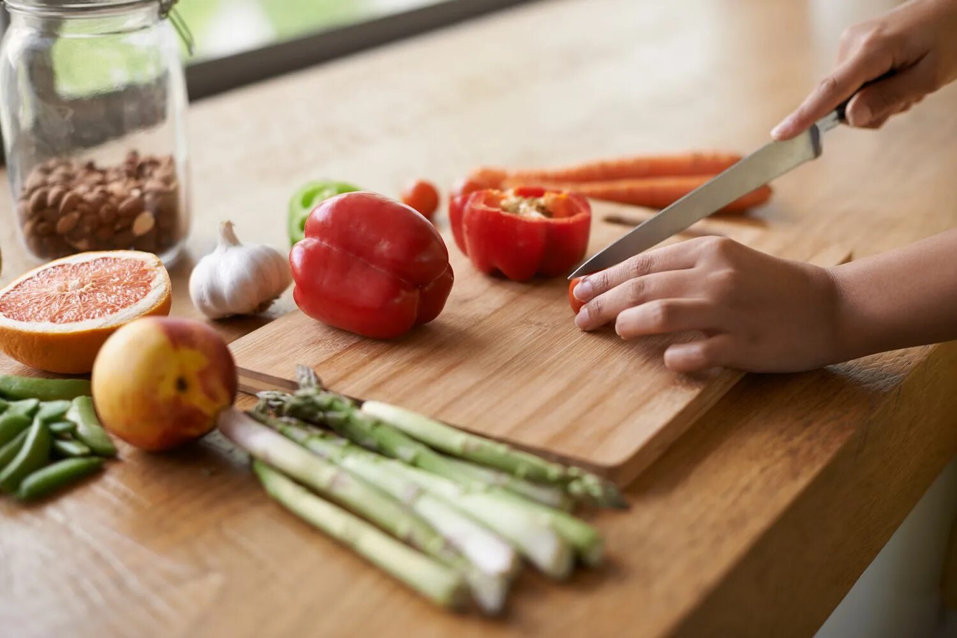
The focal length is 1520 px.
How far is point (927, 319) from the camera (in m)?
0.796
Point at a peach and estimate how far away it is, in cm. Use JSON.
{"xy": [162, 381], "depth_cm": 73.8}
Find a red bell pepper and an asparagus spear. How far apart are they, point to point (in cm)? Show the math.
Red bell pepper: at (369, 267), depth ≈ 84.5 cm
Asparagus spear: at (482, 448), depth ≈ 73.1 cm
Gap across the image ≈ 11.0 cm
Depth gap = 84.5 - 73.1 = 11.4 cm
Total distance = √(gap across the image² + depth gap²) = √(11.0² + 11.4²) = 15.8 cm
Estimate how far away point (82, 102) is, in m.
0.954
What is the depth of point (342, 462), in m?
0.732
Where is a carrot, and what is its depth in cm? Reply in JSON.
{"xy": [647, 191], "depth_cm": 108.1}
